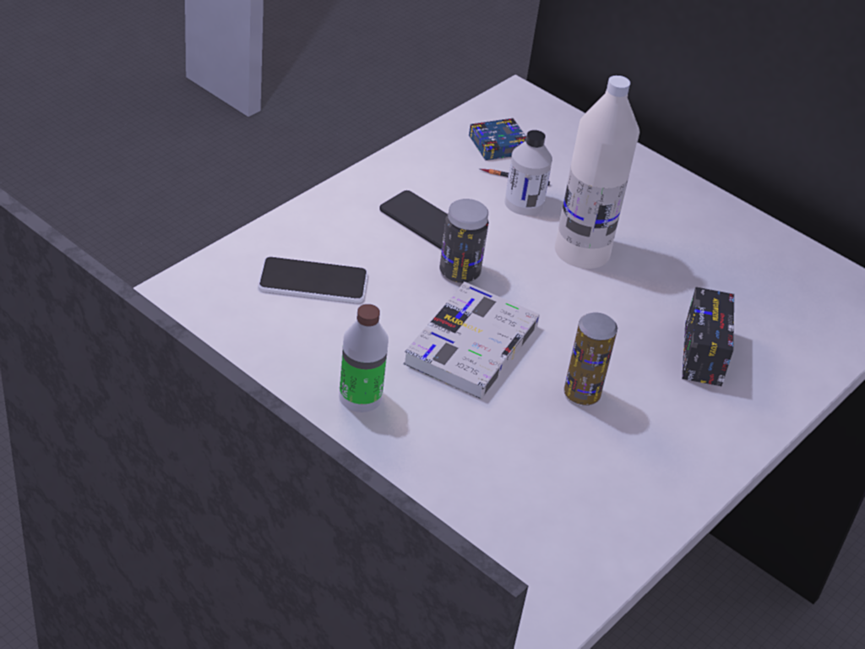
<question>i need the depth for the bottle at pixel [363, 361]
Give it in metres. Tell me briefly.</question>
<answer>Somewhere near 1.91 m.</answer>
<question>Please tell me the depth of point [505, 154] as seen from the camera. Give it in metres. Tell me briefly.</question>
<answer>Close to 2.44 m.</answer>
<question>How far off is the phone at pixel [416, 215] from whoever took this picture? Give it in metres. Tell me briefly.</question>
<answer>2.29 m.</answer>
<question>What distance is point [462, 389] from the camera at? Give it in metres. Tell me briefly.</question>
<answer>It's about 2.03 m away.</answer>
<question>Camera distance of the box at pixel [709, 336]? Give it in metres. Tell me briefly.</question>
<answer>2.05 m.</answer>
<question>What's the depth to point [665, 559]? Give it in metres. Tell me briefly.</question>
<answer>Roughly 1.84 m.</answer>
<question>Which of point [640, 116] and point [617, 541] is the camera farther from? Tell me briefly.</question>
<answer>Point [640, 116] is farther.</answer>
